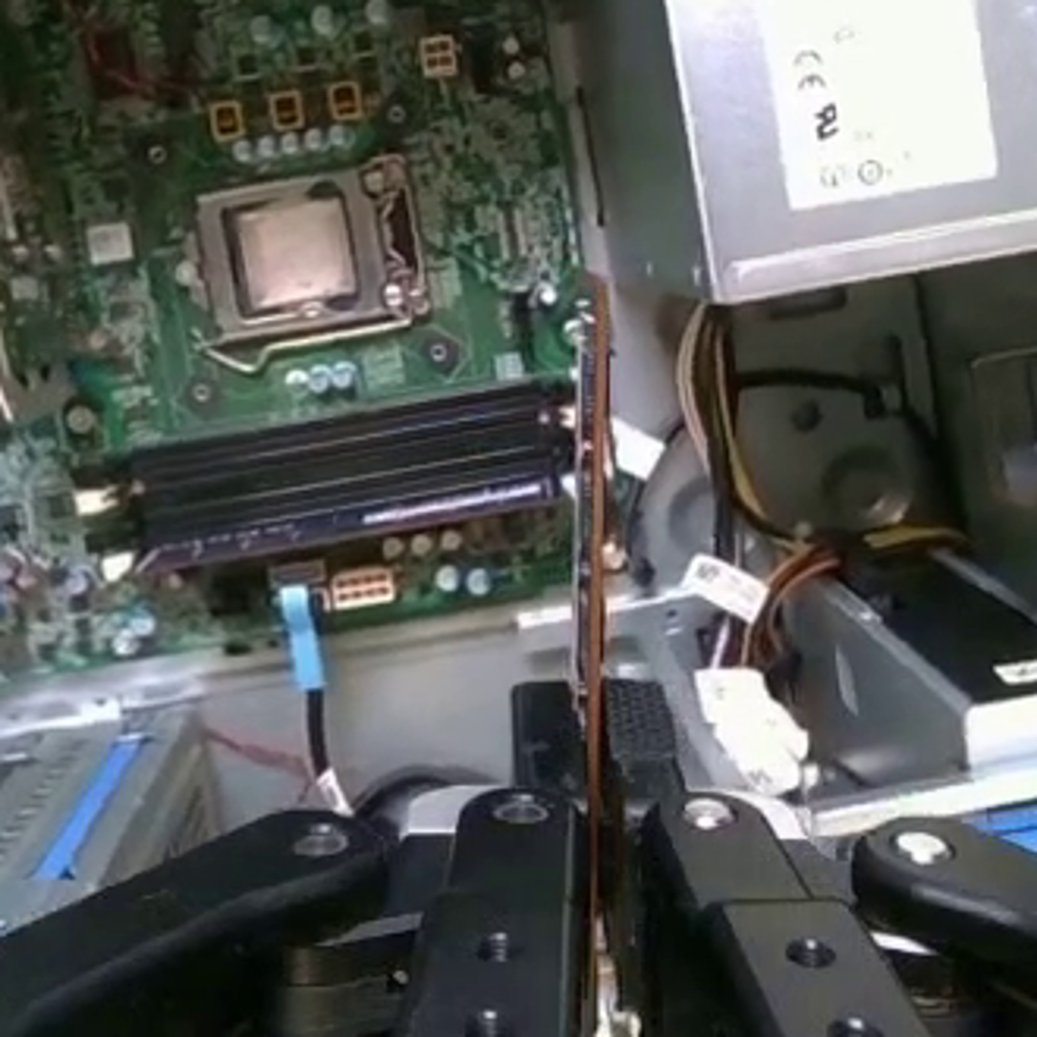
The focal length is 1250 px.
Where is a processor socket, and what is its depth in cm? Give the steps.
Position in the image: (306, 256)
Edges: (202, 272), (413, 237)
Size in the image = sqrt((413 - 202)^2 + (272 - 237)^2) = 214 px
Physical size: about 6.6 cm
Distance = focal length * physical size / size in the image = 1250 * 6.6 / 214 = 38.6 cm
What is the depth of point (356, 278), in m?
0.384
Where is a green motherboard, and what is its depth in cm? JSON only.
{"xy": [249, 142], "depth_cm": 38.3}
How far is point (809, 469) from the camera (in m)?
0.409
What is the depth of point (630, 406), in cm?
40.2
